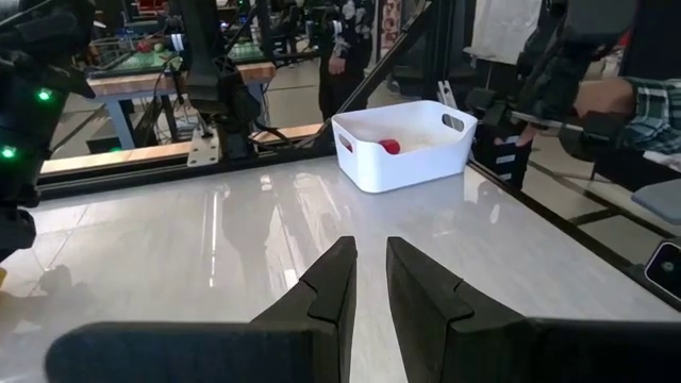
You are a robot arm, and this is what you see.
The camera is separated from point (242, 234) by 421 millimeters.
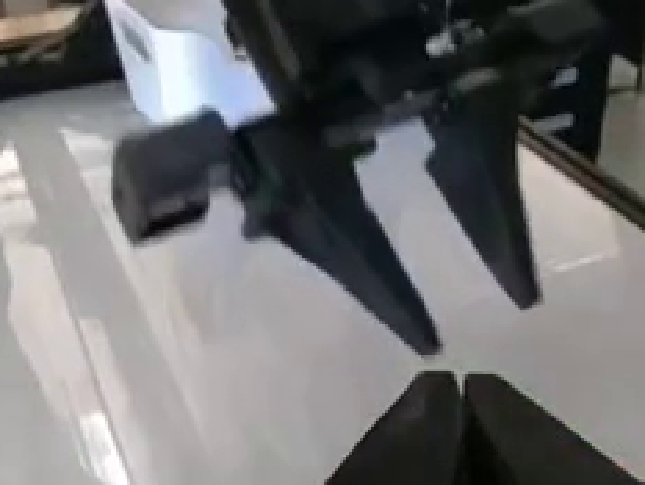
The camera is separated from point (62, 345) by 392 millimeters.
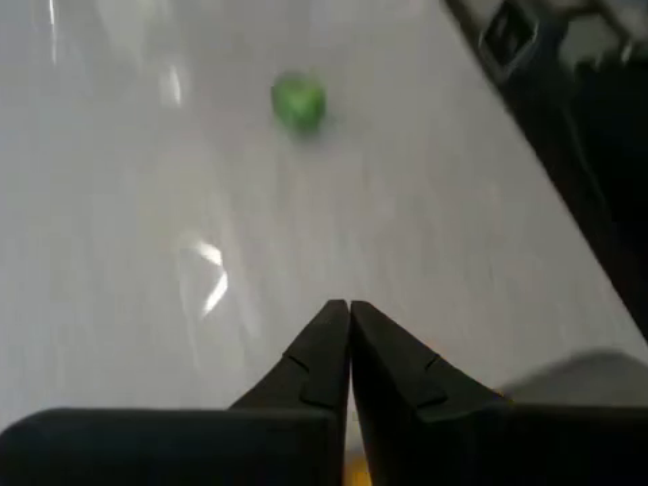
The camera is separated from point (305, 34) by 324 millimeters.
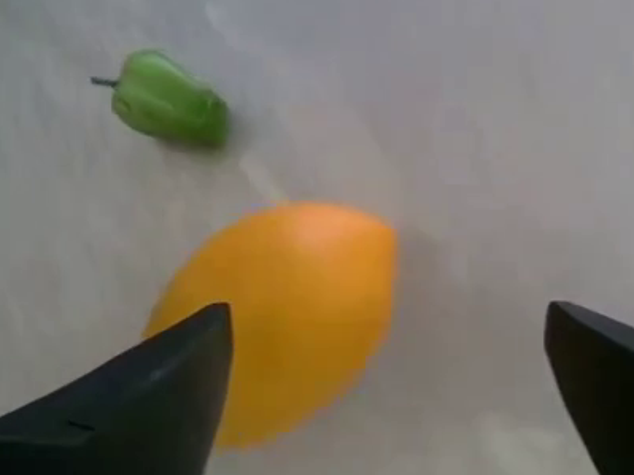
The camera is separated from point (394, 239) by 173 millimeters.
